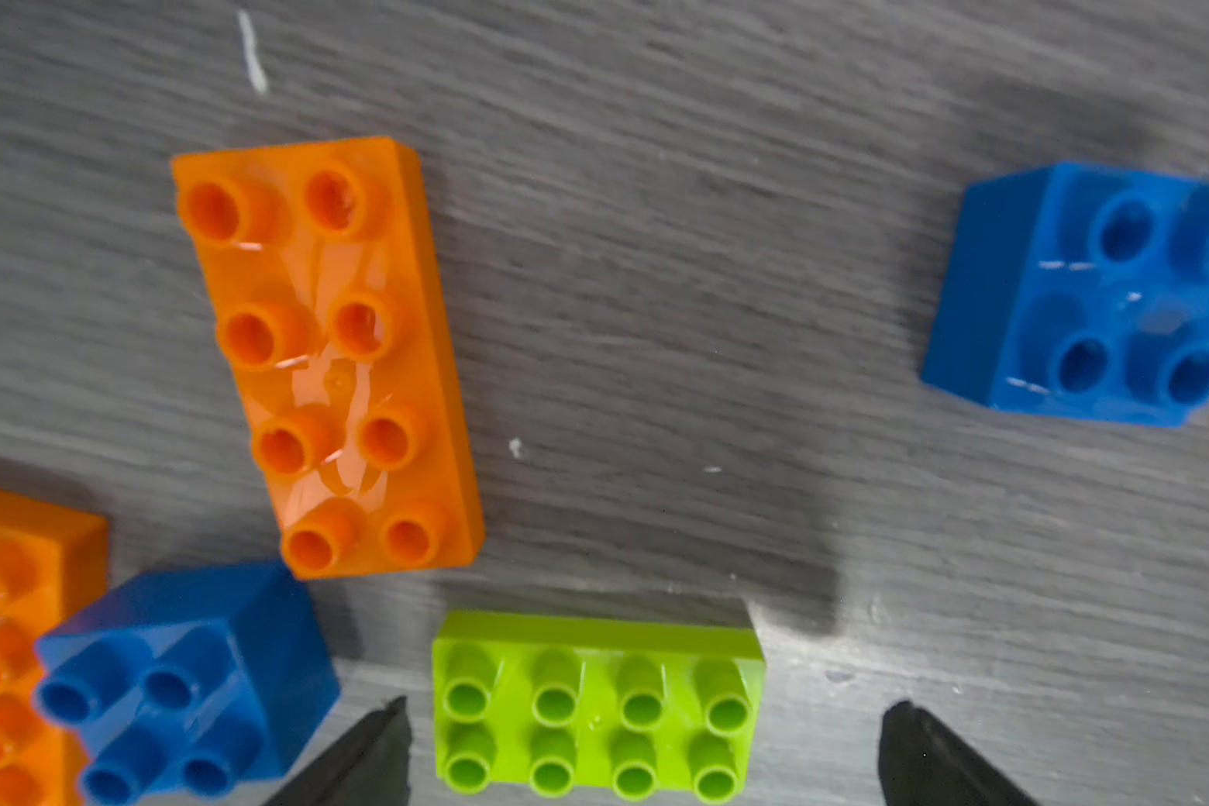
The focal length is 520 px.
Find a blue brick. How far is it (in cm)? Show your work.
Pixel: (191, 686)
Edges: (148, 573), (219, 796)
Apparent span = sqrt((219 - 148)^2 + (796 - 573)^2) = 234 px
Real span: about 3.9 cm
Distance = focal length * real span / apparent span = 520 * 3.9 / 234 = 8.7 cm
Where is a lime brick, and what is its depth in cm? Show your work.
Pixel: (620, 705)
Edges: (435, 700), (757, 715)
Apparent span = sqrt((757 - 435)^2 + (715 - 700)^2) = 322 px
Real span: about 5.9 cm
Distance = focal length * real span / apparent span = 520 * 5.9 / 322 = 9.5 cm
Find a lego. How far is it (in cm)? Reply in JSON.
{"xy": [1100, 263], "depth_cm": 6.9}
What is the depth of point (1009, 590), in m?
0.107
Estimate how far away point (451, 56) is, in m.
0.077
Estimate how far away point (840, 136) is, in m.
0.082
